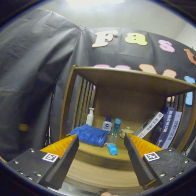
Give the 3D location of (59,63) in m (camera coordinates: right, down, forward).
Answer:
(-0.369, -0.374, 0.735)

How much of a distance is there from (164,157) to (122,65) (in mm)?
770

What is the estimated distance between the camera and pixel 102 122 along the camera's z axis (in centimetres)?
64.0

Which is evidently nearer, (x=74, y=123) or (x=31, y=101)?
(x=74, y=123)

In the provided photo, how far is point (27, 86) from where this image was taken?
0.480 m

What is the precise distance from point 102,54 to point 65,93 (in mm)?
668

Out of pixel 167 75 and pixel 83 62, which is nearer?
pixel 167 75

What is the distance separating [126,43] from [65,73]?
0.702 metres

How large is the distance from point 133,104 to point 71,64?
68.8cm

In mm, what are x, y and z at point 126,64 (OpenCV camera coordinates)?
(238, -327, 686)

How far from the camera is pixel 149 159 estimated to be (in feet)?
0.179

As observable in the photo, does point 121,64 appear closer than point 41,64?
No

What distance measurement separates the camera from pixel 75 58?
81.1 cm

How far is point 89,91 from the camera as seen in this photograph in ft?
1.944

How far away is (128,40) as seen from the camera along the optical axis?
733 mm

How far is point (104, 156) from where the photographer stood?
0.281 meters

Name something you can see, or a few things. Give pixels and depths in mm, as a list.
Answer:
- blue tube [112, 149]: 305 mm
- pump bottle [90, 116]: 570 mm
- blue towel [89, 135]: 377 mm
- countertop [100, 152]: 315 mm
- wooden cabinet [68, 108]: 373 mm

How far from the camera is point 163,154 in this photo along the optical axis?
5.4 centimetres
